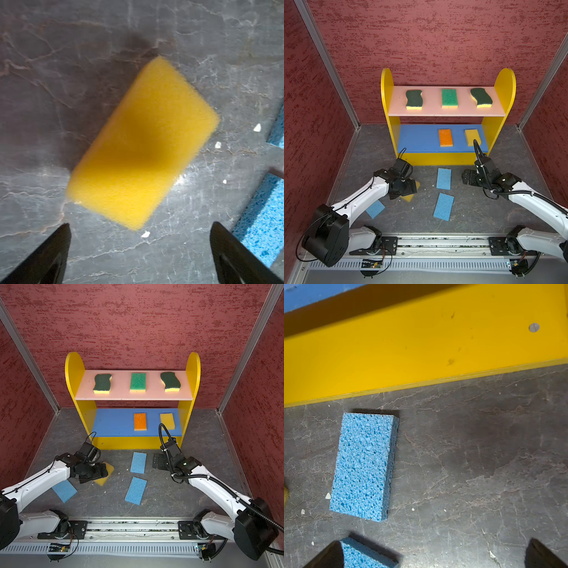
**I need the approach-axis distance from the fingertips to the blue sponge @ (364, 462). A rough figure will do.**
0.14 meters

**How far is the blue sponge @ (364, 462) displaced sideways from the gripper fingers? A rough figure will do.**
left 0.08 meters

